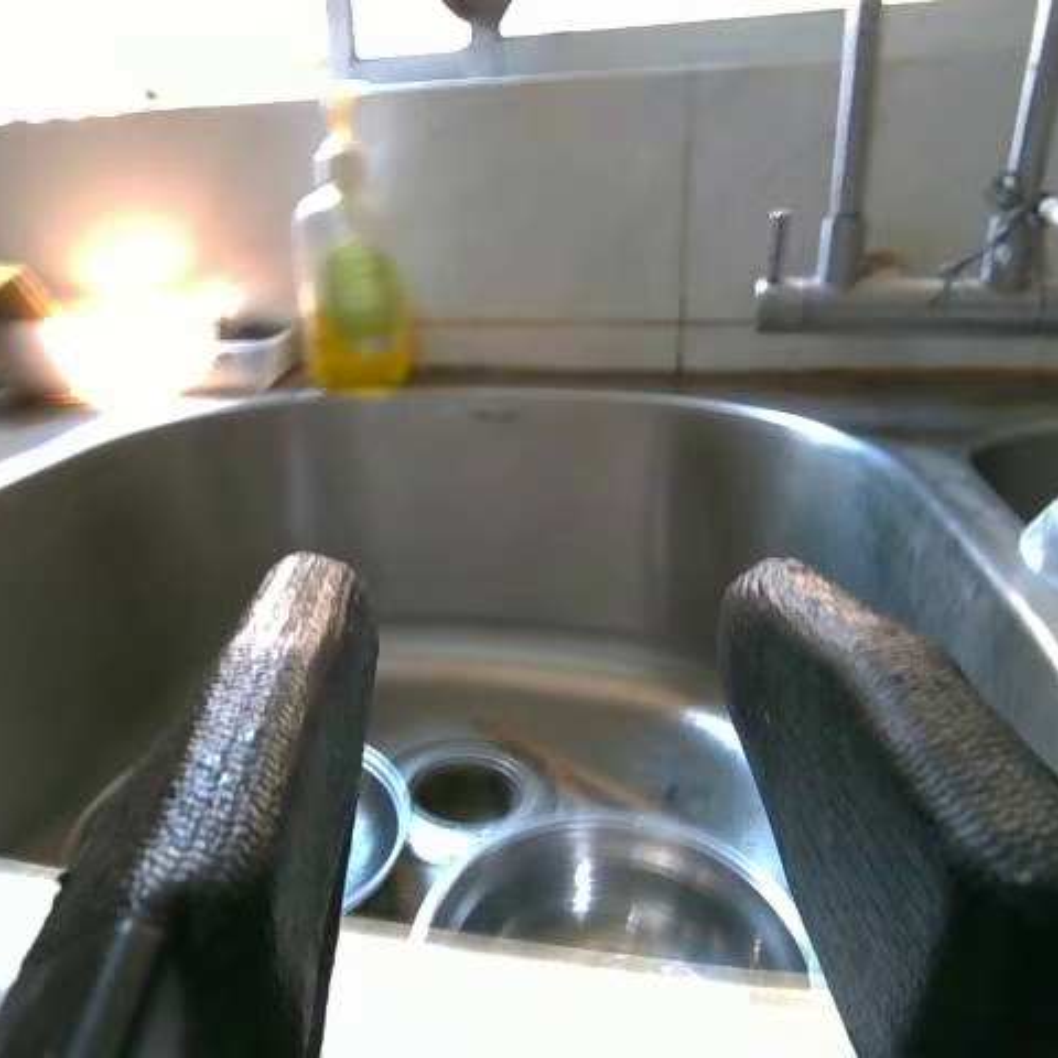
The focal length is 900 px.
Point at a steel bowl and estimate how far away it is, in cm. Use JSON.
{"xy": [635, 887], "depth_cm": 41.4}
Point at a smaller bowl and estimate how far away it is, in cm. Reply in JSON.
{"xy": [382, 810], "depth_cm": 47.4}
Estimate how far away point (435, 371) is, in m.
0.630
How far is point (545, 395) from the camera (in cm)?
57.2
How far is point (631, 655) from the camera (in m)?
0.589
